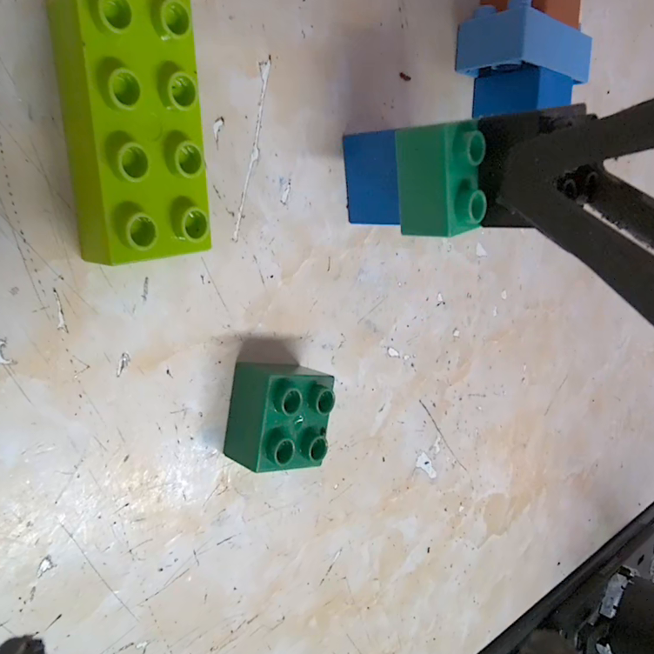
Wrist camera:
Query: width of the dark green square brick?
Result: 3.7 centimeters
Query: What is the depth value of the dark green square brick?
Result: 19.5 centimeters
